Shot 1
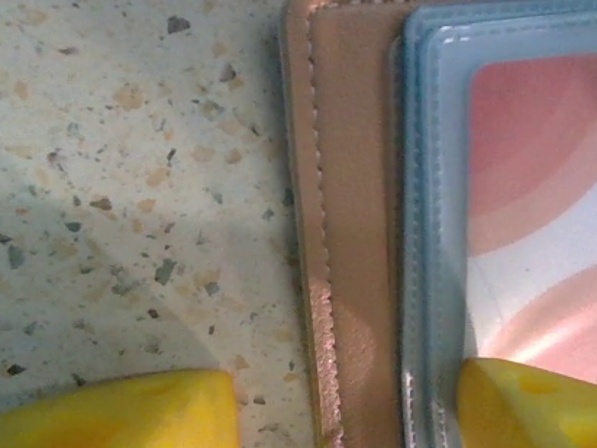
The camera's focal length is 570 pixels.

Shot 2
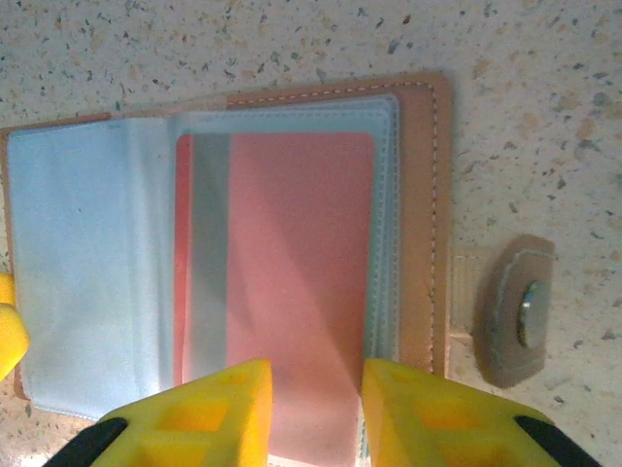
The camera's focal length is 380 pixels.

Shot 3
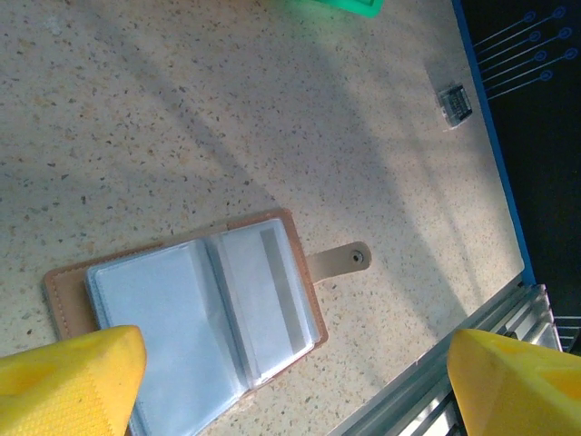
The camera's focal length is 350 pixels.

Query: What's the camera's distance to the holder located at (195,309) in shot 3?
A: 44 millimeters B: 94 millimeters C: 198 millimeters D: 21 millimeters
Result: C
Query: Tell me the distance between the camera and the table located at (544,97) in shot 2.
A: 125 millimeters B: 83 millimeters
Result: B
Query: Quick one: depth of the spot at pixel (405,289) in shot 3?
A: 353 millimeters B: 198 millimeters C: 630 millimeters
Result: A
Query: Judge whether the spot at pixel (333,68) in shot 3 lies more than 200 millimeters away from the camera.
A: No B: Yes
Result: B
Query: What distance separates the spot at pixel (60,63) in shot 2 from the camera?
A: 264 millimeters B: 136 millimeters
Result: B
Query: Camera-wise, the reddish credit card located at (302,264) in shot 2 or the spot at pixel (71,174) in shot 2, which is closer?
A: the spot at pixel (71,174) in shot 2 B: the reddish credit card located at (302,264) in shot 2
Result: B
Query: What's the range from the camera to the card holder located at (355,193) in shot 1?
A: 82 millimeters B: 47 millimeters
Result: A
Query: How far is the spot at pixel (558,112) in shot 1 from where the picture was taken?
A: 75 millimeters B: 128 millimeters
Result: A
